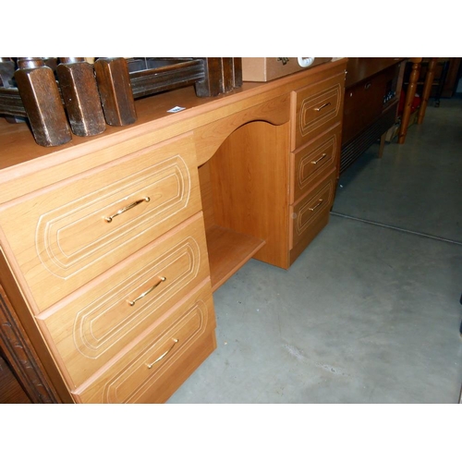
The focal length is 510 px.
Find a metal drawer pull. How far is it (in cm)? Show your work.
Pixel: (126, 209)
Edge pixels: (105, 220), (150, 198)
Size in pixels = √((150 − 105)² + (220 − 198)²) = 50 px
Actual size ≈ 10.6 cm
Depth = focal length × actual size / size in pixels = 510 × 10.6 / 50 = 108.1 cm
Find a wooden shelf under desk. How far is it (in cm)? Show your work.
Pixel: (228, 252)
Edge pixels: (212, 289), (241, 234)
Size in pixels = √((241 − 212)² + (289 − 234)²) = 62 px
Actual size ≈ 21.4 cm
Depth = focal length × actual size / size in pixels = 510 × 21.4 / 62 = 176.0 cm
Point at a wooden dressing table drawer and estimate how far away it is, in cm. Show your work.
Pixel: (126, 301)
Edge pixels: (55, 358), (203, 237)
Size in pixels = √((203 − 55)² + (358 − 237)²) = 191 px
Actual size ≈ 44.1 cm
Depth = focal length × actual size / size in pixels = 510 × 44.1 / 191 = 117.8 cm
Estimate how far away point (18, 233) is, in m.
0.983
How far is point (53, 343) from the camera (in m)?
1.068
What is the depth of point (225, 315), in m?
1.691
